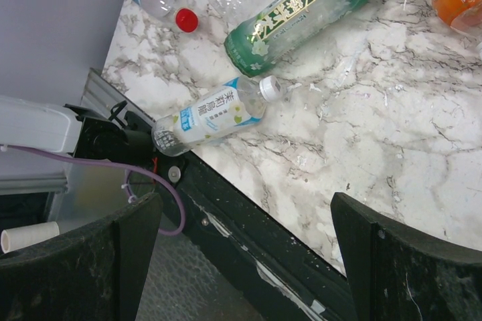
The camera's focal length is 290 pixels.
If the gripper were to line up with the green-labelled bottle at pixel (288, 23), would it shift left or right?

Right.

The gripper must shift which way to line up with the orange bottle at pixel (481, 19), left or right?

Right.

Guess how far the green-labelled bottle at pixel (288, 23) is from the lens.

0.320 metres.

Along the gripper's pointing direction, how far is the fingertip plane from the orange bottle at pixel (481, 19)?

0.159 metres.

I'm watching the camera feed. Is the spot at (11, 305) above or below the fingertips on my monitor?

Below.

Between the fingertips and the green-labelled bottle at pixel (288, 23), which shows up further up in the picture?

The green-labelled bottle at pixel (288, 23).

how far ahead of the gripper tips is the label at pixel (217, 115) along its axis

0.205 metres.

